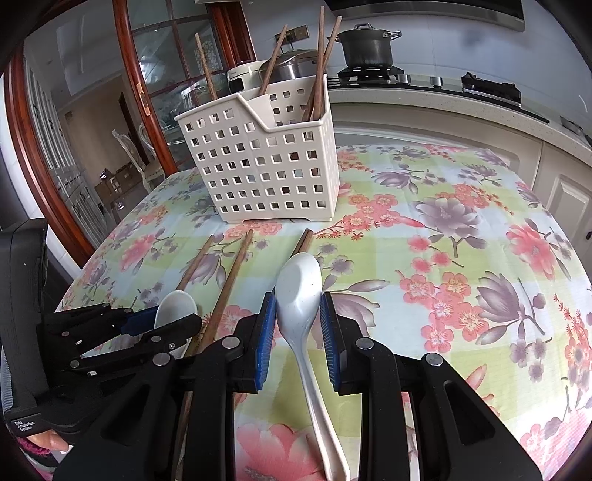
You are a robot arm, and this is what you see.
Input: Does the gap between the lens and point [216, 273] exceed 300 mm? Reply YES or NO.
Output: NO
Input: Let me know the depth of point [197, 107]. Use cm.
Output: 17.5 cm
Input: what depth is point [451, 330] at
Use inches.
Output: 5.0 in
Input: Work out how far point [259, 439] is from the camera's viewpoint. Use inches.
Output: 4.0 in
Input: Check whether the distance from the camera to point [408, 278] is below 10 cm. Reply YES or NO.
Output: NO
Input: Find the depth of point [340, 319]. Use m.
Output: 0.095 m
